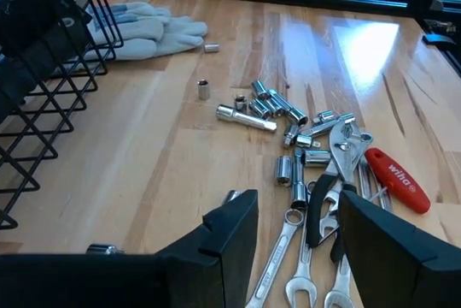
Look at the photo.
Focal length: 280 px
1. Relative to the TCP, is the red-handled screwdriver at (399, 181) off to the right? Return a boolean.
true
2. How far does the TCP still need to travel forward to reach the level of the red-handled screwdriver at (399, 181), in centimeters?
The approach depth from the fingertips to the red-handled screwdriver at (399, 181) is about 14.3cm.
